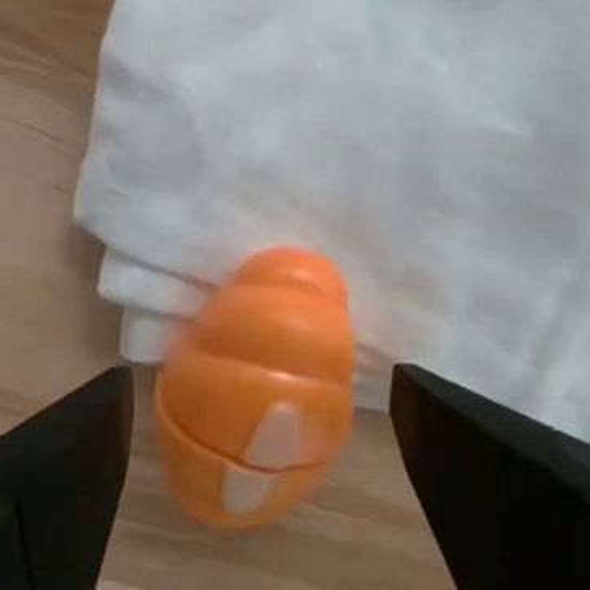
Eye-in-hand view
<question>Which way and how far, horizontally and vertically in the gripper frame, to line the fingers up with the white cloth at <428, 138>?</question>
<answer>Right: 3.6 cm / up: 4.7 cm.</answer>
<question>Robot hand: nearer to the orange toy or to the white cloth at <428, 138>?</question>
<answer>The orange toy.</answer>
